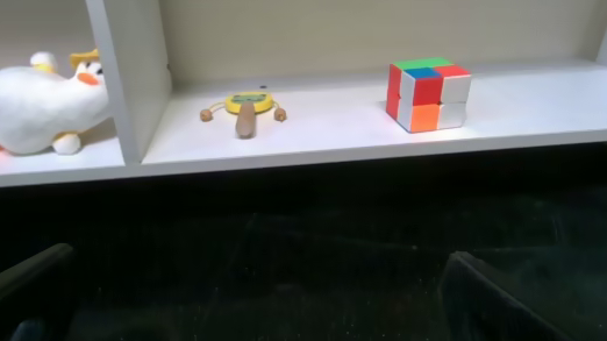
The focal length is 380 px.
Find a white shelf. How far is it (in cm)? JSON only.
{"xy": [542, 109], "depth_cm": 36.5}
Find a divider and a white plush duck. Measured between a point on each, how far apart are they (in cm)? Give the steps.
Divider: at (118, 41), depth ≈ 28.5 cm
White plush duck: at (43, 108), depth ≈ 30.8 cm
Offset in the image plane ≈ 8.5 cm
Depth offset = 30.8 - 28.5 = 2.3 cm
Distance = √(offset in the image plane² + depth offset²) = √(8.5² + 2.3²) = 8.8 cm
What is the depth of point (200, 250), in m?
0.343
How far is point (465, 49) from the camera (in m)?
0.470
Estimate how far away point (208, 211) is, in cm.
39.1
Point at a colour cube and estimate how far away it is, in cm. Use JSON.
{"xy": [426, 96], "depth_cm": 31.9}
